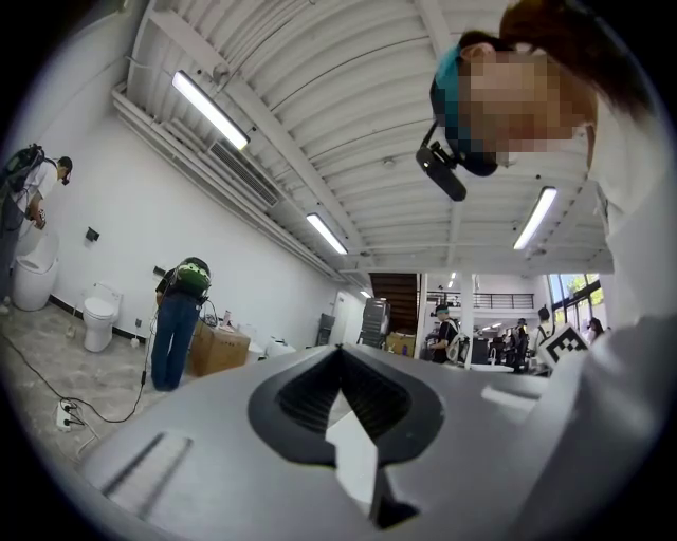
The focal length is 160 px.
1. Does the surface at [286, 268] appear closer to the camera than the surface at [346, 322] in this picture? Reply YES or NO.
YES
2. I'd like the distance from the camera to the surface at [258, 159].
1.77 meters
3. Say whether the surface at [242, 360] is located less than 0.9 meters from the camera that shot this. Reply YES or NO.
NO
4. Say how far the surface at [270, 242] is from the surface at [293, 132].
2.17 meters
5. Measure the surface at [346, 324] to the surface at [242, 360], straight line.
4.00 meters
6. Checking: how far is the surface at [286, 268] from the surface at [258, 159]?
2.27 meters
